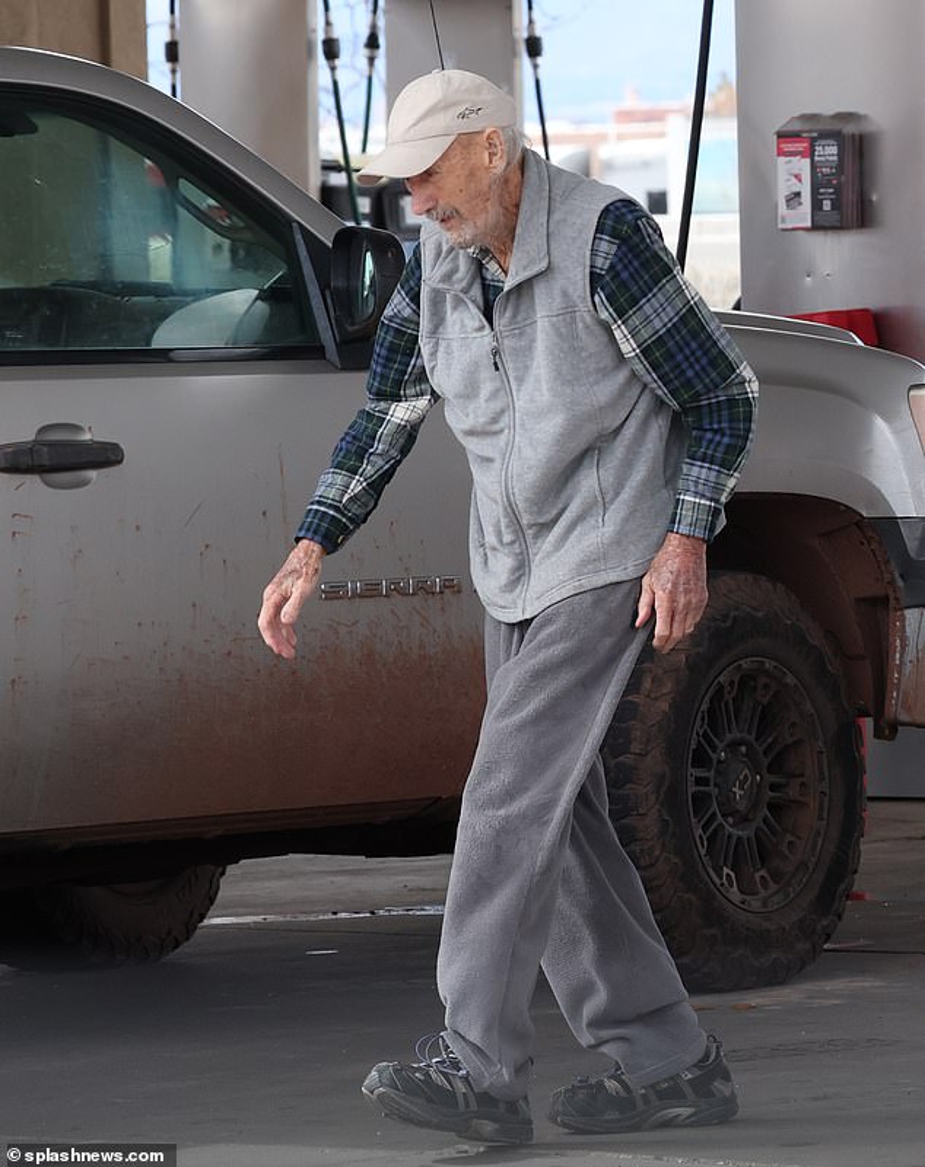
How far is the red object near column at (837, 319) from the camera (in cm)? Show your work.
Endpoints: (794, 315), (878, 347)
Real span ~ 29.8 cm
Span in the image = sqrt((878 - 794)**2 + (347 - 315)**2) = 90 px
Focal length ~ 4670 px
Distance from the camera = focal length * real span / span in the image = 4670 * 29.8 / 90 = 1546.3 cm
